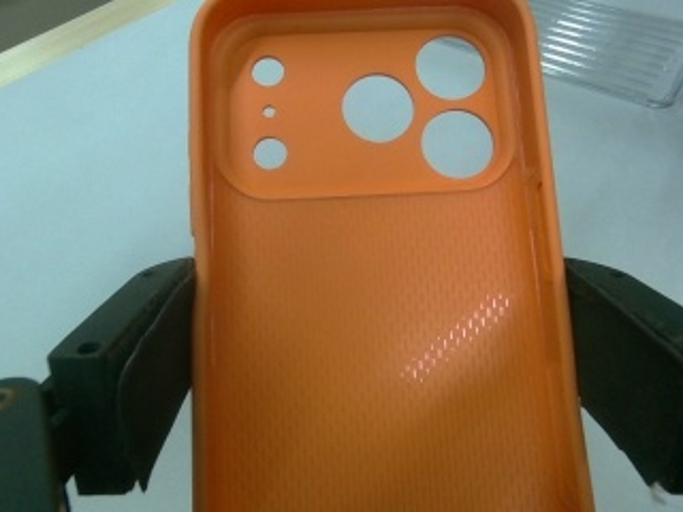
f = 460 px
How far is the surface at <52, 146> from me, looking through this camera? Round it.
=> Around 27 centimetres
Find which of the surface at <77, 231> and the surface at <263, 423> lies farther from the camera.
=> The surface at <77, 231>
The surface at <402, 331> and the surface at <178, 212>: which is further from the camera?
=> The surface at <178, 212>
